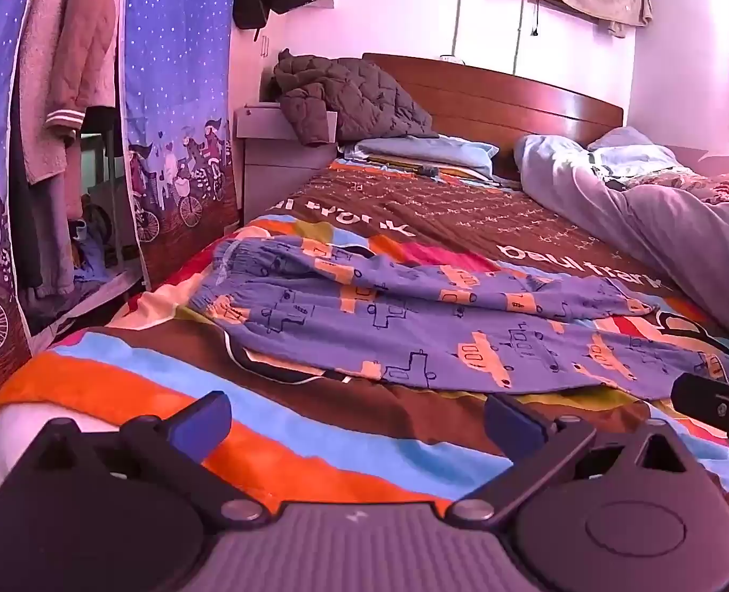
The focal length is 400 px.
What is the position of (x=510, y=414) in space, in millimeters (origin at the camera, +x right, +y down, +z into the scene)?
(45, 36, 112)

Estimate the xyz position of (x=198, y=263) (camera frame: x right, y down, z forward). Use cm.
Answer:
(-19.6, -3.9, 43.8)

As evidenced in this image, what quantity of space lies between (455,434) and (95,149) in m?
1.43

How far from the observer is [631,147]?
4.392ft

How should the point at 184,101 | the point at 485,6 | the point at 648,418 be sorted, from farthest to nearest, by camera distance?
the point at 485,6 → the point at 184,101 → the point at 648,418

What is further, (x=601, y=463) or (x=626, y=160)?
(x=626, y=160)

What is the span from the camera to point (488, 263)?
2.075 ft

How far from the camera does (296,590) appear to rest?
41mm

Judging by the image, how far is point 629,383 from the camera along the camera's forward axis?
0.35m

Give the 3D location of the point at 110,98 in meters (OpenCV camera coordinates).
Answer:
(-0.558, -0.437, 0.657)

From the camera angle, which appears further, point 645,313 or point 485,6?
point 485,6

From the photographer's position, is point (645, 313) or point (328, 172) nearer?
point (645, 313)

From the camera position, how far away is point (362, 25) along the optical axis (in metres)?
1.82

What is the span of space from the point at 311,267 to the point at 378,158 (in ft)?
4.41

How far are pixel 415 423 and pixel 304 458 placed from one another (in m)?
0.09

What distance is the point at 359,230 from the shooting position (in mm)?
710

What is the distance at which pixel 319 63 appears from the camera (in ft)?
5.36

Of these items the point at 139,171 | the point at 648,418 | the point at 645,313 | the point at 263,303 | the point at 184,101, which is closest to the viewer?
the point at 648,418

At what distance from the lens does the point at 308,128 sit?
1.45m

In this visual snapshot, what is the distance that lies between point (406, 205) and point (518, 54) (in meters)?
1.59

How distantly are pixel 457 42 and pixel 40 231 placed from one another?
2.11 m

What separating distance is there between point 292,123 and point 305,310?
1.30m

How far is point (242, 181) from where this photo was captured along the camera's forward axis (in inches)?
67.32
